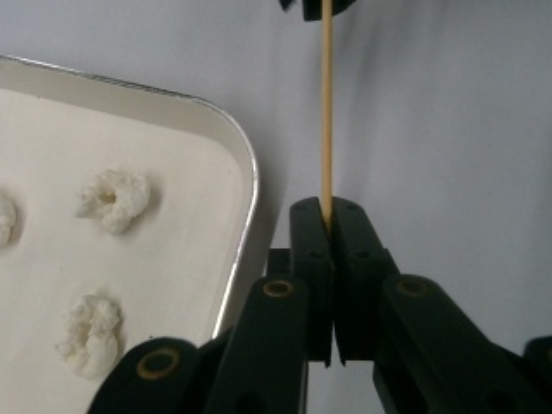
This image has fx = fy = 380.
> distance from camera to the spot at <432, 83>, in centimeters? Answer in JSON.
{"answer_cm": 13.0}
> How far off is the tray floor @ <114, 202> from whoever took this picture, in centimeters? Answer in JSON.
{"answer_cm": 13.3}
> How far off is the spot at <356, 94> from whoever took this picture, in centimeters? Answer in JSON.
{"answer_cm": 13.4}
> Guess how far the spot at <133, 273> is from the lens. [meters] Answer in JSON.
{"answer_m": 0.137}
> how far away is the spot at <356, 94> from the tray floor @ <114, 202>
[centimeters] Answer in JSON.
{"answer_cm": 9.4}
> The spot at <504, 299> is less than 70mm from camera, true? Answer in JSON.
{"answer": false}
